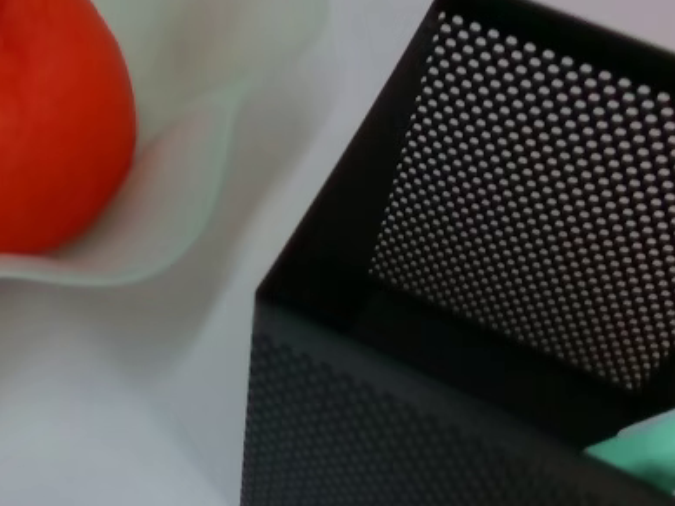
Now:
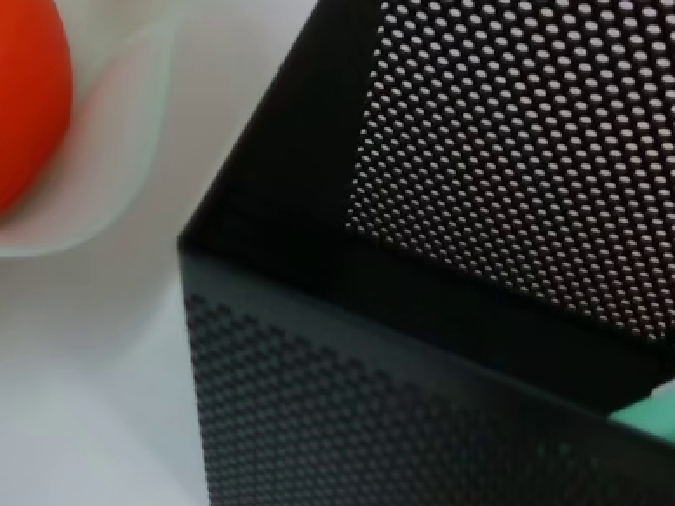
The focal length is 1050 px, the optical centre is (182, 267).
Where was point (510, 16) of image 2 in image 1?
[522, 117]
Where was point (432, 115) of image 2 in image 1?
[451, 187]
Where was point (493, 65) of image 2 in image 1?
[505, 153]
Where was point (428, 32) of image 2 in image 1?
[453, 122]
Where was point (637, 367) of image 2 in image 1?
[614, 412]
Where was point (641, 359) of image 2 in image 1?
[618, 405]
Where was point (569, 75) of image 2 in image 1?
[569, 167]
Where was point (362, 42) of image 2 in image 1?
[397, 125]
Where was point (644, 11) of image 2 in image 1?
[632, 123]
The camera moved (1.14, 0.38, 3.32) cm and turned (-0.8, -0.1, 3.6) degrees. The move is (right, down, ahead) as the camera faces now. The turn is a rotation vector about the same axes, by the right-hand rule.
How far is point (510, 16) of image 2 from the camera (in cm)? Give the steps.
Match in image 1: (522, 117)
Lens distortion: small
Without the rotation = (522, 117) rotated by (0.8, 0.1, -3.6) degrees = (514, 81)
Shift in y = 81 - 16 = 65 px
Pixels from centre = 81 - 267 = -186 px
Depth = (focal length × move down - pixels from centre × move ahead) / shift = (1050 × 0.38 - (-186) × 3.32) / 65 = (399 - (-617.52)) / 65 = 1016.52 / 65 = 15.6 cm
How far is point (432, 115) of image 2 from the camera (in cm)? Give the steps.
Match in image 1: (451, 187)
Lens distortion: small
Without the rotation = (451, 187) rotated by (0.8, 0.1, -3.6) degrees = (447, 155)
Shift in y = 155 - 115 = 40 px
Pixels from centre = 155 - 267 = -112 px
Depth = (focal length × move down - pixels from centre × move ahead) / shift = (1050 × 0.38 - (-112) × 3.32) / 40 = (399 - (-371.84)) / 40 = 770.84 / 40 = 19.3 cm
